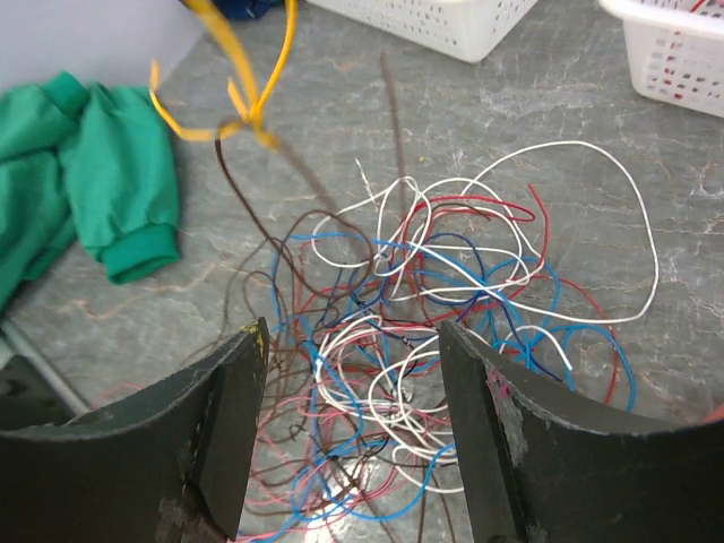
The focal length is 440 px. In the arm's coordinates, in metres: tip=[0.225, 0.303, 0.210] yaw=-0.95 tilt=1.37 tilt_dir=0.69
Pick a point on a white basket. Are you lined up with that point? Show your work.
White basket: at (464, 28)
Going straight down, the gripper lands at: (445, 423)
Offset right in the image: about 0.059 m
Offset up in the image: about 0.312 m
Image right, in the arm's axes = (cos(yaw), sin(yaw)) = (cos(-0.95), sin(-0.95)) = (0.582, -0.813)
Image up, in the arm's axes = (-sin(yaw), cos(yaw)) = (0.813, 0.582)
Move = offset right * image right + offset up * image up = 0.059 * (0.582, -0.813) + 0.312 * (0.813, 0.582) = (0.288, 0.134) m
Target = tip + move = (0.225, 0.303) + (0.288, 0.134) = (0.513, 0.437) m
Distance to move = sqrt(0.288^2 + 0.134^2) = 0.318 m
Lined up (within 0.02 m)? 0.318 >= 0.02, so no
